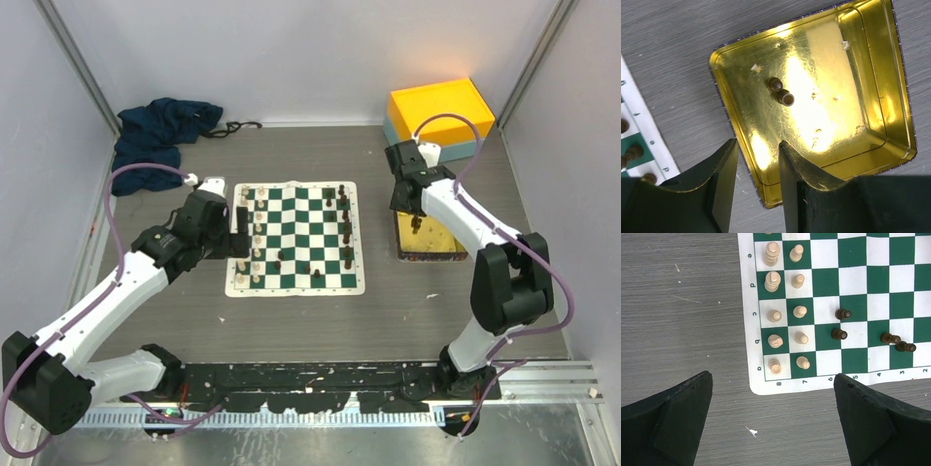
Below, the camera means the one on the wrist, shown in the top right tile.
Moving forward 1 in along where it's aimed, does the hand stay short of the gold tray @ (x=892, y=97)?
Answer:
yes
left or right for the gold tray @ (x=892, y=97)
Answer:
right
